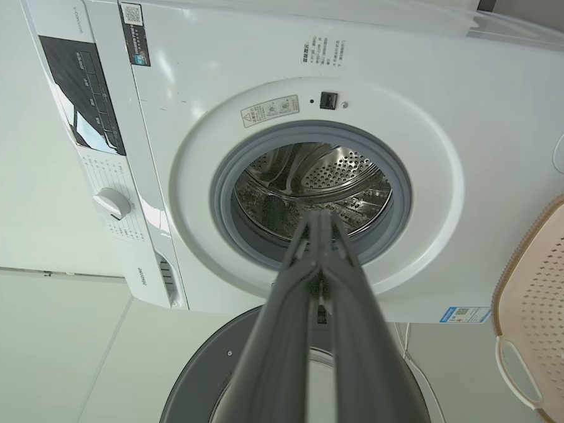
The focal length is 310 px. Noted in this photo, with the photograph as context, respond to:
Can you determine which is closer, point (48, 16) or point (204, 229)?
point (48, 16)

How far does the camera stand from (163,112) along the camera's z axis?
1.385ft

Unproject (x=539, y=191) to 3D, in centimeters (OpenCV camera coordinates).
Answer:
(41.4, -3.3, 45.5)

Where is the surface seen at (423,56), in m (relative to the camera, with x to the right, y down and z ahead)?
(0.165, -0.183, 0.344)

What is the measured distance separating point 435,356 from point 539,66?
99.2 cm

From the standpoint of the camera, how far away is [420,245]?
0.568 m

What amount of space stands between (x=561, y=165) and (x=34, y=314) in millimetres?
1942

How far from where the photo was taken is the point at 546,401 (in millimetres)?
405

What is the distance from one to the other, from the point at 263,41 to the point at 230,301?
0.527 m

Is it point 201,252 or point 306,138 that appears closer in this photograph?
point 306,138

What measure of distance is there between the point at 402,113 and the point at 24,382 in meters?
1.612

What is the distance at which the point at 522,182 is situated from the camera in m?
0.448

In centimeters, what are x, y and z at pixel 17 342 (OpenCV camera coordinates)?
(-109.4, 54.5, 137.0)

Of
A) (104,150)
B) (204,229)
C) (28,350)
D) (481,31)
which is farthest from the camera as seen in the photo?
(28,350)

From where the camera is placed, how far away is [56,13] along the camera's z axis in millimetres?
361

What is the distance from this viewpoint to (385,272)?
630 millimetres

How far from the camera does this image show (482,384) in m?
0.756

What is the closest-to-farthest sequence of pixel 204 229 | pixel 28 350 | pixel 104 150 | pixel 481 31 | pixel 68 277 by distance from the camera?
pixel 481 31 → pixel 104 150 → pixel 204 229 → pixel 28 350 → pixel 68 277

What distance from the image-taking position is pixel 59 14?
36.1cm

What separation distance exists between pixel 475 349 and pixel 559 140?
0.634 meters

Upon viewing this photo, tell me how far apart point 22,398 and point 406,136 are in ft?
5.169

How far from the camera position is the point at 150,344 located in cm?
136.6
